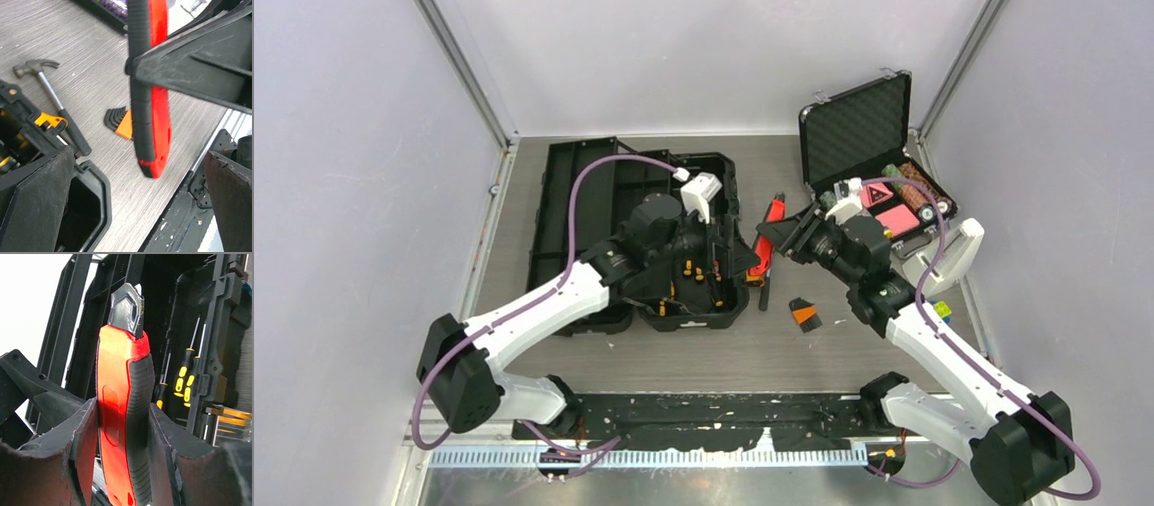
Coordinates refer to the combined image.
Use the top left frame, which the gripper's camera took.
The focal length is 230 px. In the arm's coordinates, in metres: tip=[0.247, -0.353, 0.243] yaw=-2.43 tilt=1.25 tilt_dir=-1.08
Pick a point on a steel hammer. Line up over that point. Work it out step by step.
Steel hammer: pixel (73, 129)
Where the gripper would land: (55, 179)
Error right in the image: about 0.016 m
Error up in the image: about 0.076 m
Image right, in the arm's axes = (cos(yaw), sin(yaw)) = (cos(-2.43), sin(-2.43)) = (-0.757, -0.653)
Image up, in the arm's axes = (-sin(yaw), cos(yaw)) = (0.653, -0.757)
Move = error right * image right + error up * image up = 0.016 * (-0.757, -0.653) + 0.076 * (0.653, -0.757) = (0.038, -0.068) m
New position = tip + move = (0.247, -0.353) + (0.038, -0.068) = (0.285, -0.421) m
Length of the move = sqrt(0.038^2 + (-0.068)^2) = 0.078 m
Lined up already (within 0.02 m)? 0.078 >= 0.02, so no
